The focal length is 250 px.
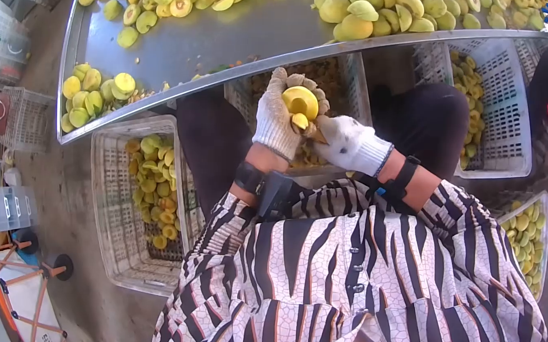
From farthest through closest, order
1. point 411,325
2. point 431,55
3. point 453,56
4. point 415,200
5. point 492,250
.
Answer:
1. point 453,56
2. point 431,55
3. point 415,200
4. point 492,250
5. point 411,325

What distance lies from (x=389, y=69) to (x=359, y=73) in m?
0.336

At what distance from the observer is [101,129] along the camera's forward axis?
0.679 m

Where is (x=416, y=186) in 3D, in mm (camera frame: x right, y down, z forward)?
(203, 25, 322)

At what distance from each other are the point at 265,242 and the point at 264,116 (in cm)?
17.7

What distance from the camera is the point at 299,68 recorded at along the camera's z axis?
2.590ft

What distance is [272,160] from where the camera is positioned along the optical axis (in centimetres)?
36.4

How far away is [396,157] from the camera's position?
344 mm

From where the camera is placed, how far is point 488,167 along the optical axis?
72.2cm

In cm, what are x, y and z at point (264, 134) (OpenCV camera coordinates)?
(-1.4, -5.2, 35.9)

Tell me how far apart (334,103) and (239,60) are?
1.300ft

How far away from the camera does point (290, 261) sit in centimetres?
27.4

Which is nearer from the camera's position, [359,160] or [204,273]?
[204,273]

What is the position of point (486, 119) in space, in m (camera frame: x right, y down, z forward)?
(0.858, -0.188, 0.736)

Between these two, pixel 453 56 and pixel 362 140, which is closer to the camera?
pixel 362 140

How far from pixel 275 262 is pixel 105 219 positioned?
0.717m

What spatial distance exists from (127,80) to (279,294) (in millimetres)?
537

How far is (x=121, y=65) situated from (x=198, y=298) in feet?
1.894

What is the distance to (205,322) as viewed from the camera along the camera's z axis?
219 mm

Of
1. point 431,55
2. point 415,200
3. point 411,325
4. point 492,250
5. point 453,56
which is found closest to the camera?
point 411,325

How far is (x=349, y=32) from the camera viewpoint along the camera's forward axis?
42.0 cm

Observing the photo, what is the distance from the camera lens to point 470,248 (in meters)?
0.247

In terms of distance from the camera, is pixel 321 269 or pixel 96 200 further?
pixel 96 200
